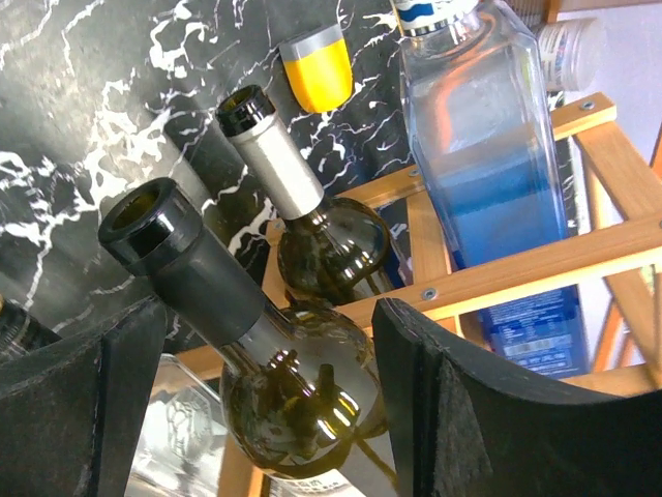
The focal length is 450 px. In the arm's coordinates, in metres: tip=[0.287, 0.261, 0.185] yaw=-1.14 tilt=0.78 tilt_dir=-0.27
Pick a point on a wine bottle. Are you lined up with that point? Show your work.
Wine bottle: pixel (300, 388)
Spot straight below the gripper: (258, 298)
Gap right in the picture ≈ 0.015 m
Gap up in the picture ≈ -0.039 m
Picture right, in the arm's axes = (cos(yaw), sin(yaw)) = (cos(-1.14), sin(-1.14)) = (0.418, -0.909)
Picture up, in the arm's axes = (-sin(yaw), cos(yaw)) = (0.909, 0.418)
Move = gap right × picture right + gap up × picture up = 0.015 × (0.418, -0.909) + (-0.039) × (0.909, 0.418) = (-0.029, -0.030) m
Target = tip + move = (0.287, 0.261) + (-0.029, -0.030) = (0.258, 0.231) m
Length of the move = √((-0.029)² + (-0.030)²) = 0.042 m
Lined up (within 0.02 m)? 0.042 ≥ 0.02, so no
